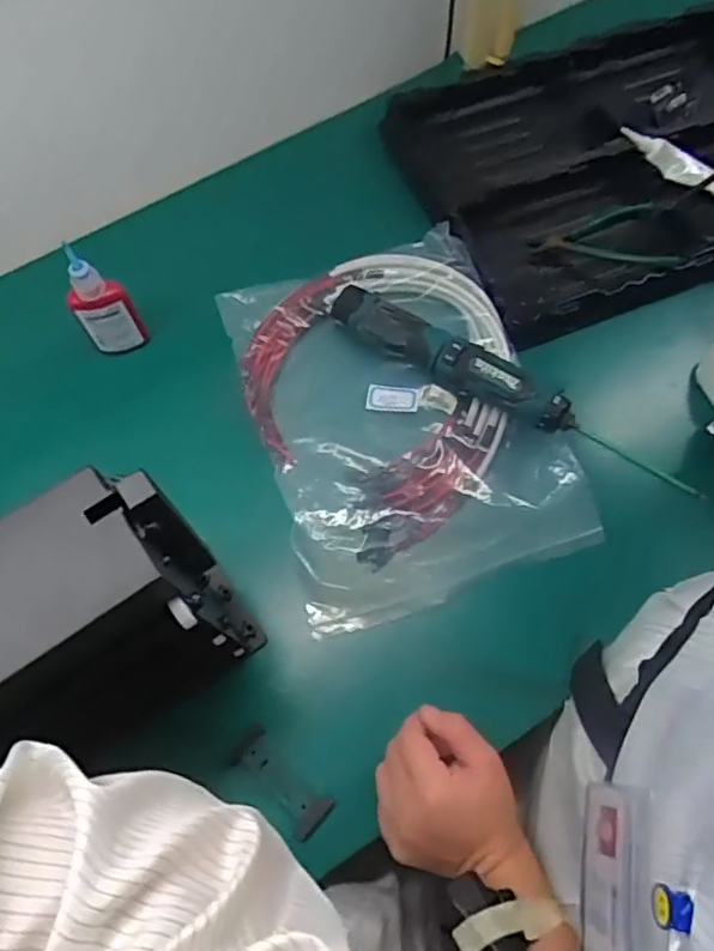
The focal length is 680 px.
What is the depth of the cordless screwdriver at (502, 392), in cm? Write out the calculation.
Opposite edges: (330, 312), (699, 493)
Actual size parallel to the image plane: about 40.0 cm
Apparent size = sqrt((699 - 330)^2 + (493 - 312)^2) = 411 px
Depth = focal length * actual size / apparent size = 680 * 40.0 / 411 = 66.2 cm
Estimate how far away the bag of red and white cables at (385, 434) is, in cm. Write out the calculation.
Opposite edges: (351, 259), (453, 594)
Actual size parallel to the image plane: about 34.9 cm
Apparent size = sqrt((453 - 351)^2 + (594 - 259)^2) = 350 px
Depth = focal length * actual size / apparent size = 680 * 34.9 / 350 = 67.8 cm
